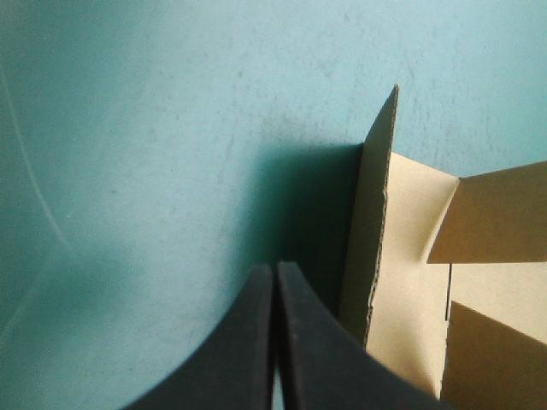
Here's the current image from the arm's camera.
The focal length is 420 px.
Is pixel (210,383) at less than 1.5 inches from the camera? (Y/N) -> N
Please tell me whether pixel (402,255) or pixel (42,38) is farther from the camera. -> pixel (402,255)
Say the depth of pixel (82,15). (Unit: inches) -> 10 inches
Tell me the distance from the viewpoint to pixel (418,326). (Unit: inches) -> 13 inches
